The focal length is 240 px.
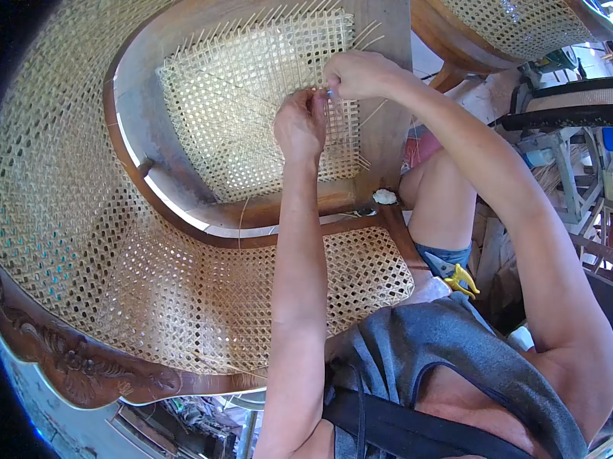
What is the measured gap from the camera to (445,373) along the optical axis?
18.8 centimetres

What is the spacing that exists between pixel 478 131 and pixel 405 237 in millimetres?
303

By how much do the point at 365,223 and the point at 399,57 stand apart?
350mm

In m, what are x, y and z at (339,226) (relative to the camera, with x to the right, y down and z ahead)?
(0.072, -0.006, 0.516)

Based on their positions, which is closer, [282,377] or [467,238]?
[282,377]

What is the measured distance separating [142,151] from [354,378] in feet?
1.770

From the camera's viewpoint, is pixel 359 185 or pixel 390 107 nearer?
pixel 390 107

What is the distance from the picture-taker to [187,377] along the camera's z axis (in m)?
0.315

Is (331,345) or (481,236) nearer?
(331,345)

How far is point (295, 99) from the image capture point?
0.298 meters

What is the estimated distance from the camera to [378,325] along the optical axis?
30.6 centimetres

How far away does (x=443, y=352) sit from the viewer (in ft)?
0.705

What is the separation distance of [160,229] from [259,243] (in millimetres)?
227

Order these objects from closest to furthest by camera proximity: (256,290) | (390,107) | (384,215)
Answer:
(390,107) → (256,290) → (384,215)

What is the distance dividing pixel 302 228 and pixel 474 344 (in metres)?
0.257

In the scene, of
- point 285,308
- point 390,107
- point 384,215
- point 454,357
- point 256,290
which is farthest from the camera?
point 384,215

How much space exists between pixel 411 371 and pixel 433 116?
306mm

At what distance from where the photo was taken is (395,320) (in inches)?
12.57

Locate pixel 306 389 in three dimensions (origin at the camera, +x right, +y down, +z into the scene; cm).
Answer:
(-0.6, 17.6, 21.5)

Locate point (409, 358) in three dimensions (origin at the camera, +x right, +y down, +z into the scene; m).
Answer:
(0.125, 0.164, 0.243)

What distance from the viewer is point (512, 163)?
180 mm

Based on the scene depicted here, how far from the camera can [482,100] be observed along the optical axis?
0.728 metres

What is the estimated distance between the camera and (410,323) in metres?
0.300
